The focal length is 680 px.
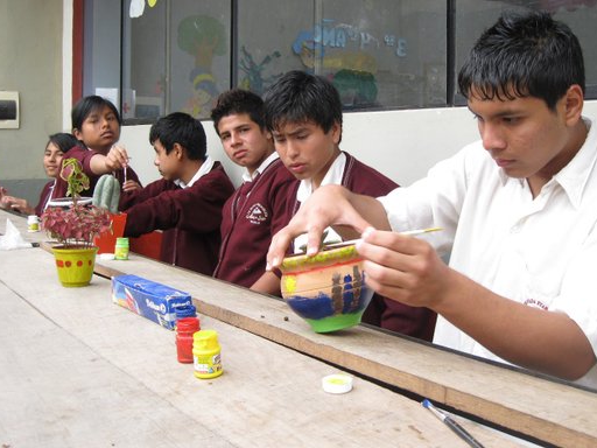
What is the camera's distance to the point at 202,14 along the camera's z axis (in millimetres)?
4312

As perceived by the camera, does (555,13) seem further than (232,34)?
No

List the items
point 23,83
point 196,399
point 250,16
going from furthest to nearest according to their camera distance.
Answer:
point 23,83
point 250,16
point 196,399

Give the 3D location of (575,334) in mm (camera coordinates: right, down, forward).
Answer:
(451, 179, 1099)

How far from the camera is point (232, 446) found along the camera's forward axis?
35.2 inches

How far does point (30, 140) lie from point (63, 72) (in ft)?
2.35

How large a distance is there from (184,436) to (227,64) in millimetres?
3335

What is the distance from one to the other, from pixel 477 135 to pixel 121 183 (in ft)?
6.35

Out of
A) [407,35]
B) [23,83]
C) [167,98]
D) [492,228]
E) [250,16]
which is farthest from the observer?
[23,83]

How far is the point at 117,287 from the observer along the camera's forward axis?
66.7 inches

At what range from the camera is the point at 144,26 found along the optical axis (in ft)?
16.6

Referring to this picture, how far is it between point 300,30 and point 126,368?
258cm

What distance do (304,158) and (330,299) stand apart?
96cm

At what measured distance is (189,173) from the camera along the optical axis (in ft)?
11.2

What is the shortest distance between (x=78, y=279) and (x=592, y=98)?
5.46 feet

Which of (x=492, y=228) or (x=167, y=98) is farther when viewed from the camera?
(x=167, y=98)

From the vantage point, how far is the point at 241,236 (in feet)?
8.33

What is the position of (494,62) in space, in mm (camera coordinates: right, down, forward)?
(358, -294, 1233)

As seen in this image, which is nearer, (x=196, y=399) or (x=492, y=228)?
(x=196, y=399)

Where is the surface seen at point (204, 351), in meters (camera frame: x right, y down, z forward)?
(-0.16, 0.21, 1.14)

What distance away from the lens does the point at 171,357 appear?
4.16ft

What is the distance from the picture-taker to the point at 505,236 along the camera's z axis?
1429 mm

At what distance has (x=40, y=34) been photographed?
6503 mm
